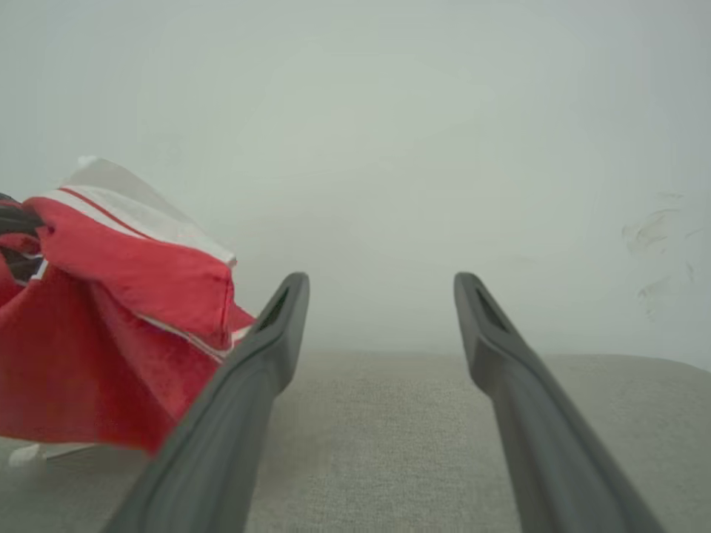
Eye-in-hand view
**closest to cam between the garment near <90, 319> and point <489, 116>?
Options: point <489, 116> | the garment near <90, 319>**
the garment near <90, 319>

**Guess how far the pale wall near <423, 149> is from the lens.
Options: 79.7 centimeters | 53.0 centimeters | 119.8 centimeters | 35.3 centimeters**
53.0 centimeters

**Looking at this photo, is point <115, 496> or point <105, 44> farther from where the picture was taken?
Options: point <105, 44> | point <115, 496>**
point <105, 44>

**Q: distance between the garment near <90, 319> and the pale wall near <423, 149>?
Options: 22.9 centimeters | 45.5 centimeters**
45.5 centimeters

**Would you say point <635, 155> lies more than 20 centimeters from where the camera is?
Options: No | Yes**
Yes

